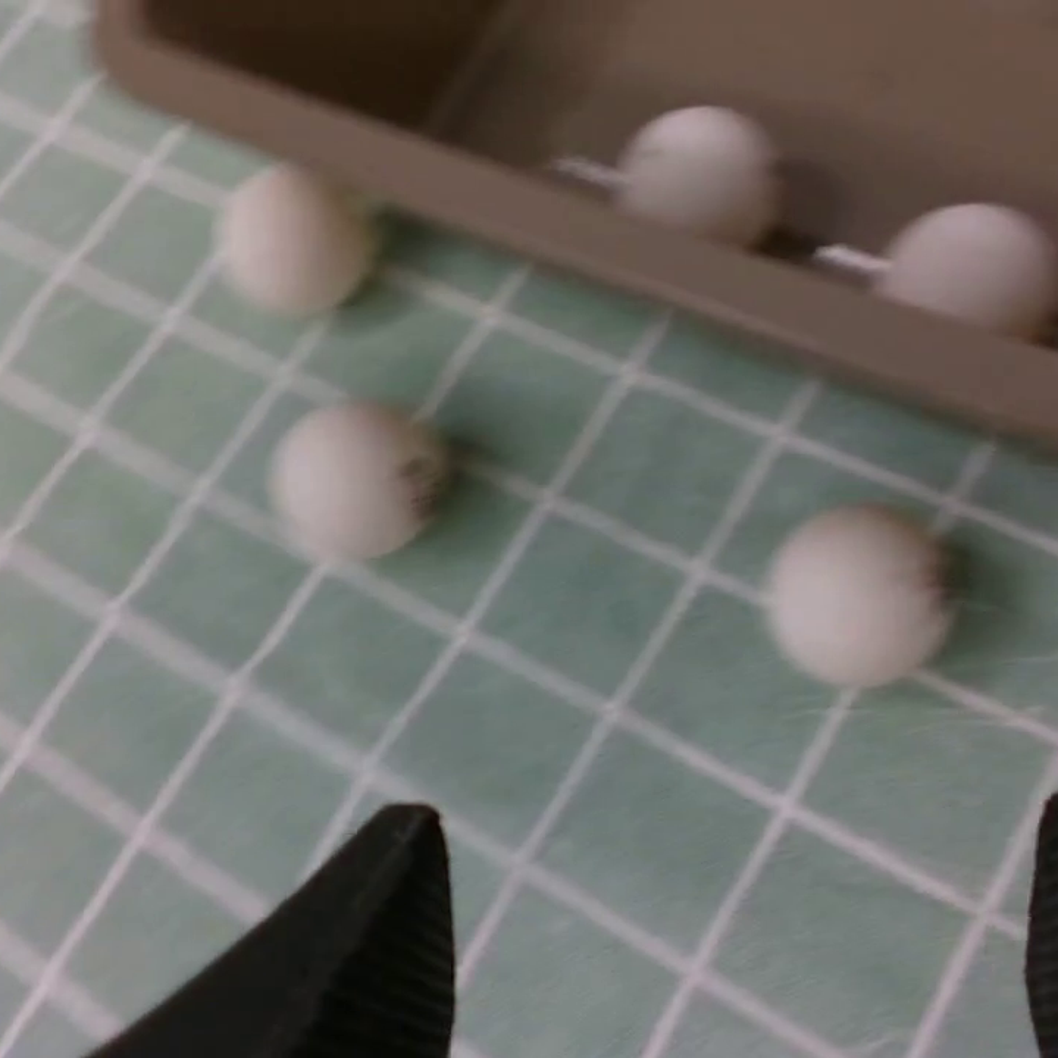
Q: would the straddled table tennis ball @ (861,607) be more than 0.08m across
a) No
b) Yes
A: a
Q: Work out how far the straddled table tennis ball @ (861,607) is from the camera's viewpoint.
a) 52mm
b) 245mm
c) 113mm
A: b
